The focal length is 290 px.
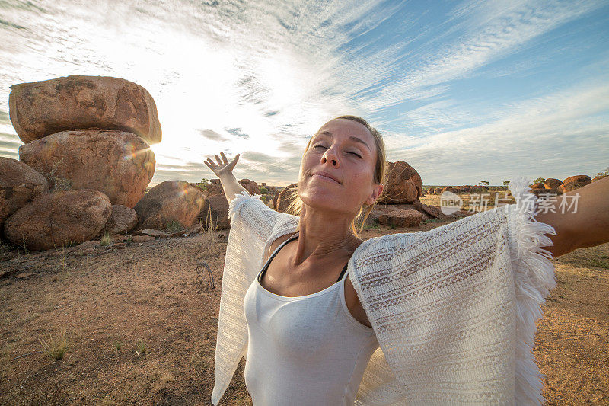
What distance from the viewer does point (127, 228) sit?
31.2 feet

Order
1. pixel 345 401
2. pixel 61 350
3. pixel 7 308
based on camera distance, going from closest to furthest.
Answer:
pixel 345 401, pixel 61 350, pixel 7 308

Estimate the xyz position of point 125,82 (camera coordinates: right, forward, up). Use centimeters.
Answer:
(-729, 1168, 491)

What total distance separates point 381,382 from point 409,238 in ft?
2.69

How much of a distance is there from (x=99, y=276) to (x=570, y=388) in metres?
7.12

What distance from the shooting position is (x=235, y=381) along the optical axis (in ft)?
9.38

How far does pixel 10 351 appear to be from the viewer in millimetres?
3219

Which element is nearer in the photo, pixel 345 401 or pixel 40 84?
pixel 345 401

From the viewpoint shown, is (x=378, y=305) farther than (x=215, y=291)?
No

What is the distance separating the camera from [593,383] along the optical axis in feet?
8.56

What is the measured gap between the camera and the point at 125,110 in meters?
11.6

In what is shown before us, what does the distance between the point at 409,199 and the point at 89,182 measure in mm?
14318

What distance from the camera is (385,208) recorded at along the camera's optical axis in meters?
13.9

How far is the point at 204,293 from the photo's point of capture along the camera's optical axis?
4836 millimetres

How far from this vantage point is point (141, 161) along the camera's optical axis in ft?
37.8

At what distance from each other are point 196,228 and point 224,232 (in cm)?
111

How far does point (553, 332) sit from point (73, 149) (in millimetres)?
13503

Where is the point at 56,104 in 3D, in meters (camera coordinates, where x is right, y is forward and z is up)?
(-9.23, 10.65, 3.66)

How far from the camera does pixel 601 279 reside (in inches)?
210

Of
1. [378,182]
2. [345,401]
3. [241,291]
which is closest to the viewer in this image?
[345,401]

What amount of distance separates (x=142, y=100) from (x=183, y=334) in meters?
12.0

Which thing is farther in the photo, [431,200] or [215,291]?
[431,200]

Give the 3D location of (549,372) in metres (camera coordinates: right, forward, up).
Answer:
(2.39, 2.79, -1.65)
